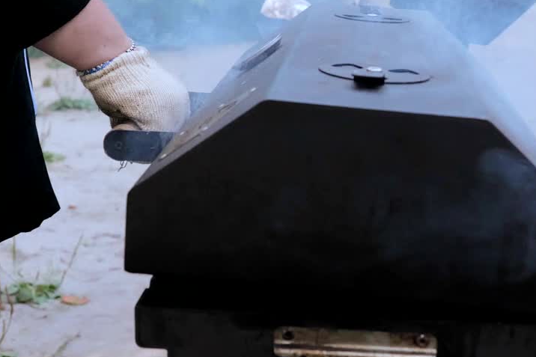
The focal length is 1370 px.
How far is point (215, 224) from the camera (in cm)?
113.7
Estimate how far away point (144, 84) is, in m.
1.333
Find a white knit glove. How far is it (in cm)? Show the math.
Position in the image: (139, 93)
Edges: (84, 74), (189, 114)
Size in pixels = sqrt((189 - 84)**2 + (114 - 74)**2) = 112 px
Actual size ~ 11.0 cm
Distance = focal length * actual size / size in pixels = 1370 * 11.0 / 112 = 134.6 cm
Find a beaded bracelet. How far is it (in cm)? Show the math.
Position in the image: (105, 62)
Edges: (78, 75), (136, 45)
Size in pixels = sqrt((136 - 78)**2 + (75 - 45)**2) = 65 px
Actual size ~ 6.4 cm
Distance = focal length * actual size / size in pixels = 1370 * 6.4 / 65 = 134.9 cm
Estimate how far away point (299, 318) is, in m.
1.167
